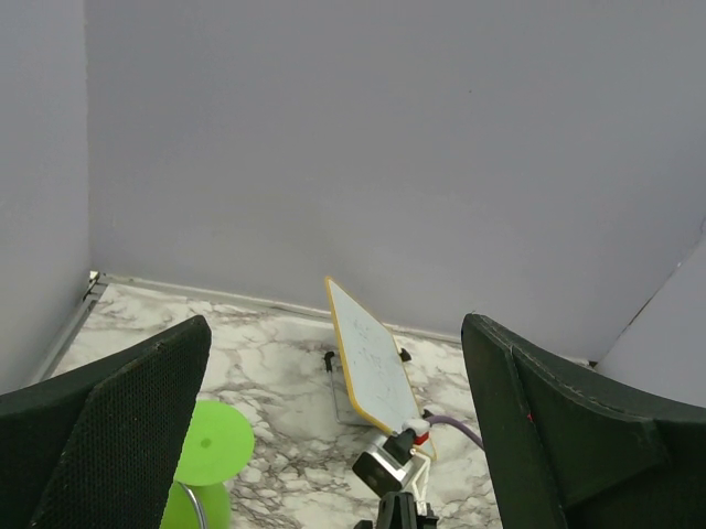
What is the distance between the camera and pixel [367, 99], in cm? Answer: Approximately 68.8 centimetres.
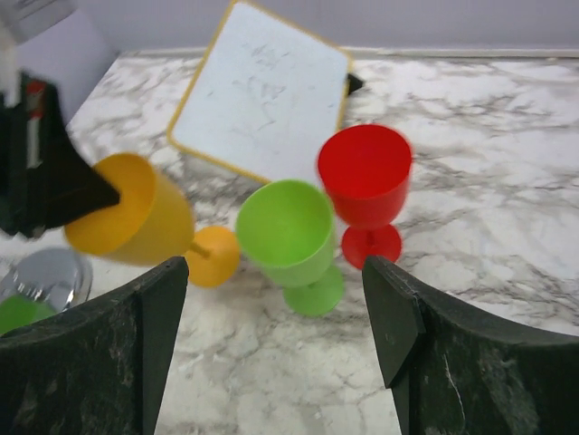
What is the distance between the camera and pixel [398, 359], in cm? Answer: Approximately 10.5 centimetres.
